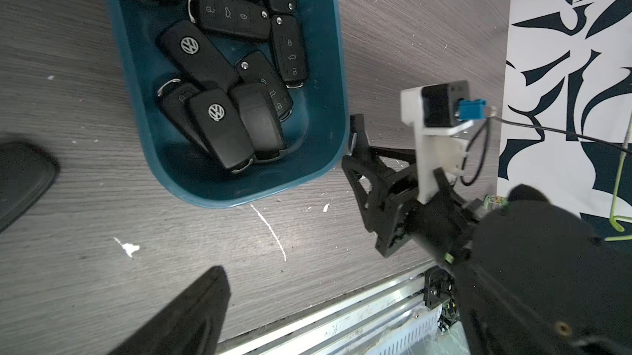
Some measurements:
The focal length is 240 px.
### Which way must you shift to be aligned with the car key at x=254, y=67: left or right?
Left.

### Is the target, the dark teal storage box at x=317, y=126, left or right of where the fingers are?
Left.

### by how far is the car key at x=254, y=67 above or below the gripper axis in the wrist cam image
44 millimetres up.

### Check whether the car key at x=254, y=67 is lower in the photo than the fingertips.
No.

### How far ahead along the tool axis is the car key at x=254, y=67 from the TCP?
Roughly 170 millimetres.

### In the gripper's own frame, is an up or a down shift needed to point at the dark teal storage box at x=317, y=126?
Down.

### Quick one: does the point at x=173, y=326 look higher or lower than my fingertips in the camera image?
Lower.

